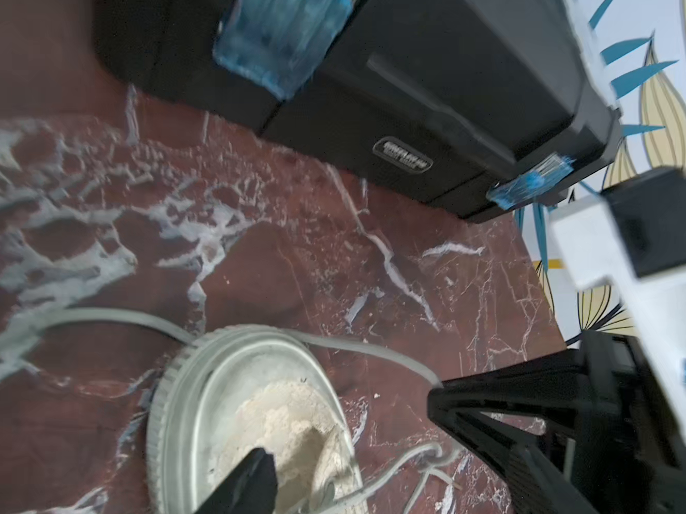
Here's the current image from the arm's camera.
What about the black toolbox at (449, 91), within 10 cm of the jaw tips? no
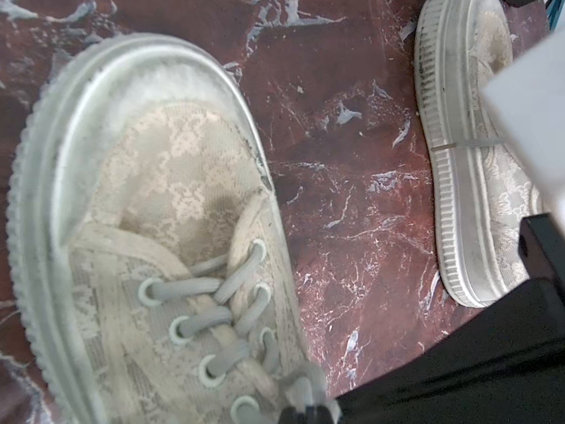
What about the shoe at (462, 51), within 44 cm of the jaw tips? yes
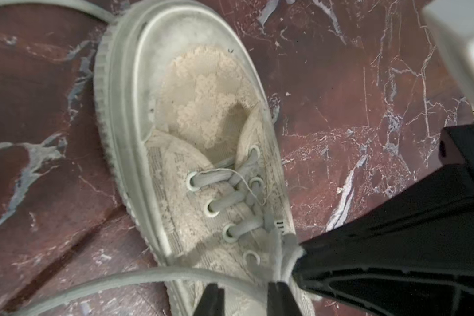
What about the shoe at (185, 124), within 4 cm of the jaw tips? no
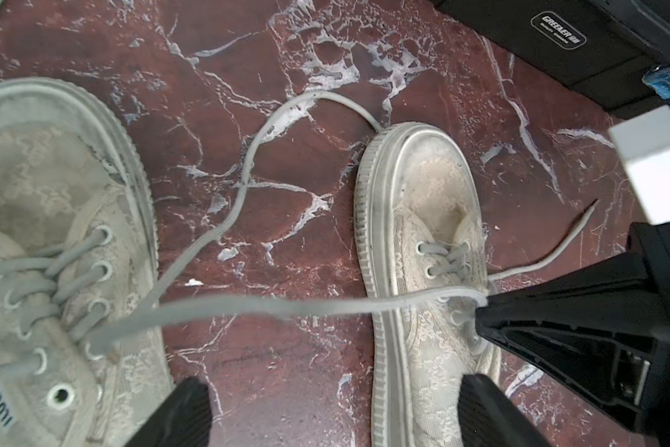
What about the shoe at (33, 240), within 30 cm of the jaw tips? yes
